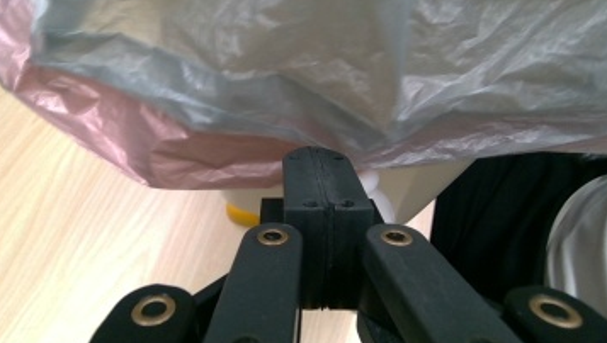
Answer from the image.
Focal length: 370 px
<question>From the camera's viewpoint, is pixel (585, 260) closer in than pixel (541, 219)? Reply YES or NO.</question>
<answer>YES</answer>
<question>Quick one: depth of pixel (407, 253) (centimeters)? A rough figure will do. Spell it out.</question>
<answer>seven centimetres</answer>
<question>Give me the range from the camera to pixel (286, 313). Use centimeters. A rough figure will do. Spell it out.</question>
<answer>six centimetres</answer>
